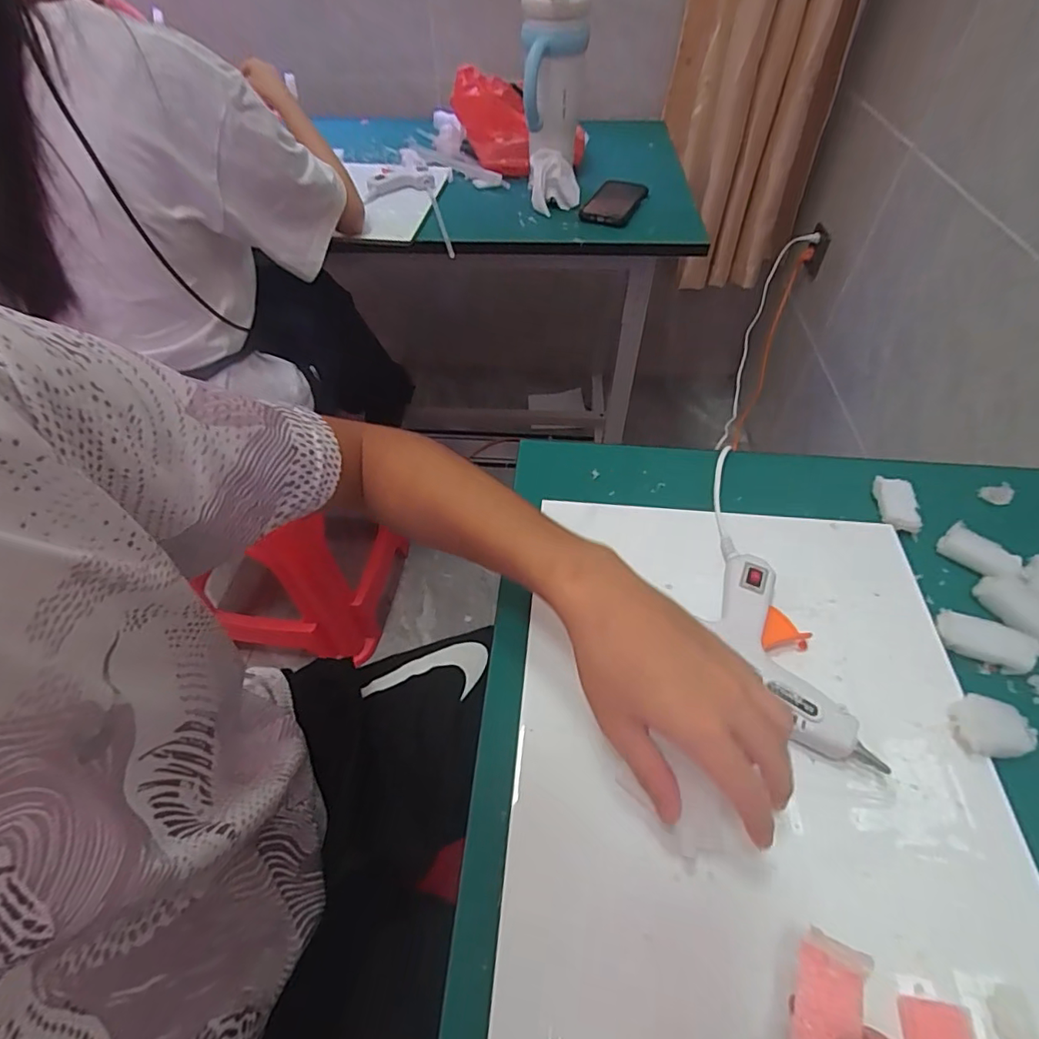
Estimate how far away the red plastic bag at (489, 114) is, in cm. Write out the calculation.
Edges: (476, 67), (496, 173)
Real size ≈ 19.2 cm
Size in pixels = √((496 - 476)² + (173 - 67)²) = 108 px
Focal length ≈ 540 px
Depth = focal length × real size / size in pixels = 540 × 19.2 / 108 = 96.0 cm
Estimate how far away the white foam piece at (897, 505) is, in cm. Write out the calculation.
Edges: (876, 476), (915, 534)
Real size ≈ 6.2 cm
Size in pixels = √((915 - 876)² + (534 - 476)²) = 70 px
Depth = focal length × real size / size in pixels = 540 × 6.2 / 70 = 47.8 cm
